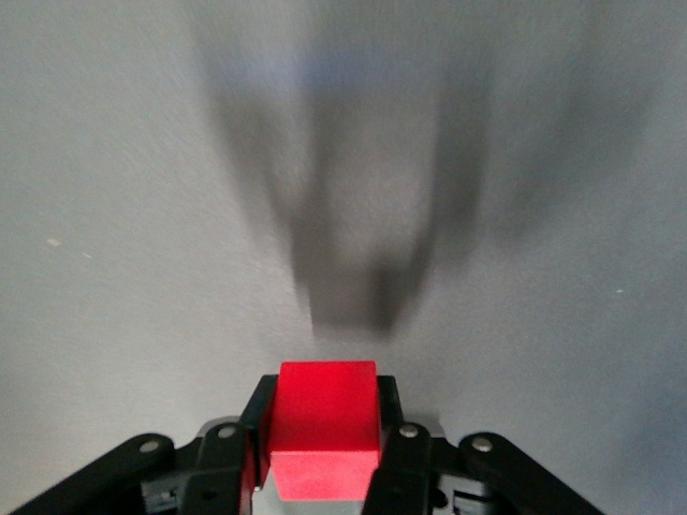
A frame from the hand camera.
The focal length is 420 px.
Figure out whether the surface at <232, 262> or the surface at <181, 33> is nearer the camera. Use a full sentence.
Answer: Of the two, the surface at <181, 33> and the surface at <232, 262>, the one nearest the camera is the surface at <181, 33>.
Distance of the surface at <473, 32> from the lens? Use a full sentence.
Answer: The surface at <473, 32> is at a depth of 12.3 centimetres.
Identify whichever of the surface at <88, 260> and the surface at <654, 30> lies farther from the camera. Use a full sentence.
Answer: Out of the surface at <88, 260> and the surface at <654, 30>, the one further from the camera is the surface at <88, 260>.
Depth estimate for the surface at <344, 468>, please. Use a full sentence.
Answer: The surface at <344, 468> sits 13.0 centimetres from the camera.
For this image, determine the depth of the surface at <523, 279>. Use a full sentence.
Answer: From the lens, the surface at <523, 279> is about 16.7 centimetres away.
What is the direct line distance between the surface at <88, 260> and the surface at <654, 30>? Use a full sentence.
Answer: A string stretched from the surface at <88, 260> to the surface at <654, 30> would measure 21.6 centimetres.
